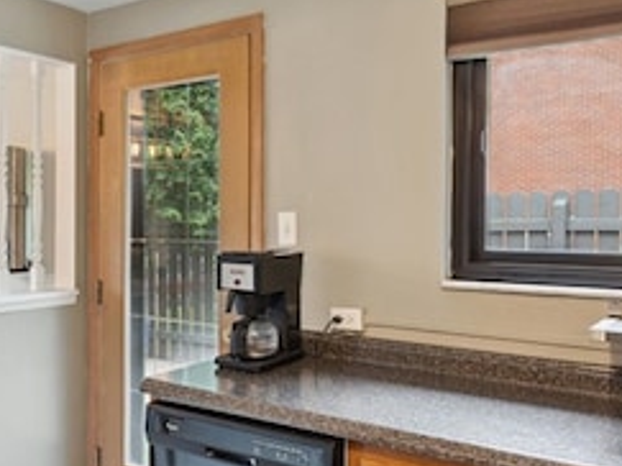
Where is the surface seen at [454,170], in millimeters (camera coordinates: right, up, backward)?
(442, 199, -2329)

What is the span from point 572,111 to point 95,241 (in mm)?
1980

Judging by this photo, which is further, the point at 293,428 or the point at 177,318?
the point at 177,318

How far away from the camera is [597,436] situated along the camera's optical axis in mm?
1665

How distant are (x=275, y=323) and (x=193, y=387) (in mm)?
469

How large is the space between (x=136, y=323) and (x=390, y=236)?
125 cm

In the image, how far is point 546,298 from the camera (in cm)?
213

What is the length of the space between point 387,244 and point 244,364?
0.62 meters

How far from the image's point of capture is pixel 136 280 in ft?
9.81

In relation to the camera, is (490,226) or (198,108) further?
(198,108)

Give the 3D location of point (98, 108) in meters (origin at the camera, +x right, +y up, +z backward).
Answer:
(-0.96, 0.55, -3.05)

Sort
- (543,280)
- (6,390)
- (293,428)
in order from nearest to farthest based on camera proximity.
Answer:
1. (293,428)
2. (543,280)
3. (6,390)

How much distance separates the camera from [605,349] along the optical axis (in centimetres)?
204

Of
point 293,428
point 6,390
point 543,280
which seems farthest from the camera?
point 6,390

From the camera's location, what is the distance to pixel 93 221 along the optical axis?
3.07 meters

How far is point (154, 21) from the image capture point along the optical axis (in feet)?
9.49

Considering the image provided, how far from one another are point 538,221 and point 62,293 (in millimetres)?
1955

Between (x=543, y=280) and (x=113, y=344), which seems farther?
(x=113, y=344)

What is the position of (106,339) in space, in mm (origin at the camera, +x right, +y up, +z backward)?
(-928, -476, -3038)

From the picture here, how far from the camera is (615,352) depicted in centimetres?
203

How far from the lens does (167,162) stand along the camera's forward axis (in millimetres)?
2899

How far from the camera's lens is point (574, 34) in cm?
212

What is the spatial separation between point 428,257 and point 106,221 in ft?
4.84
